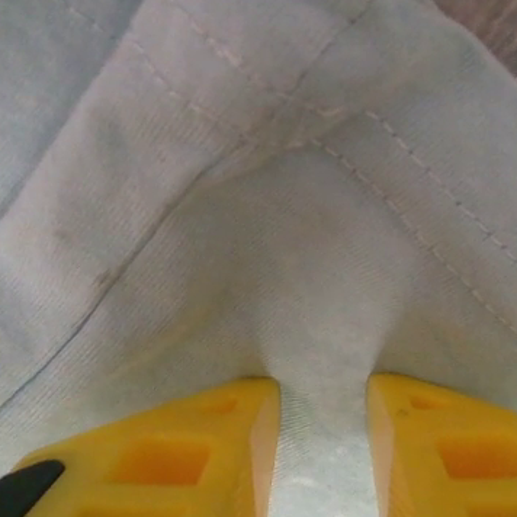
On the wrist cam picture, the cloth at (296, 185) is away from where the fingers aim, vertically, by 4.1 cm up.
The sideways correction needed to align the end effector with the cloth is 0.3 cm to the left.
